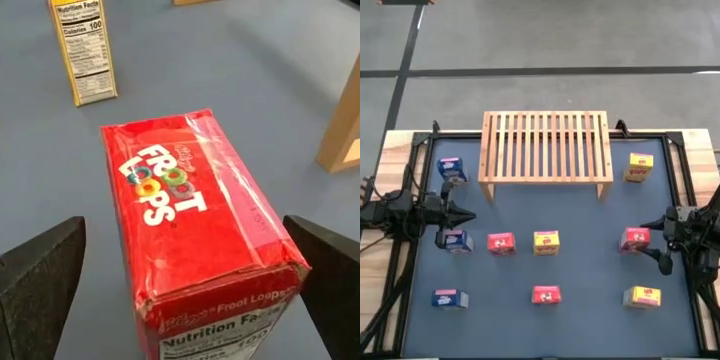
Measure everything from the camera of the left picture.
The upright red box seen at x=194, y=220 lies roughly 30mm from the fingertips.
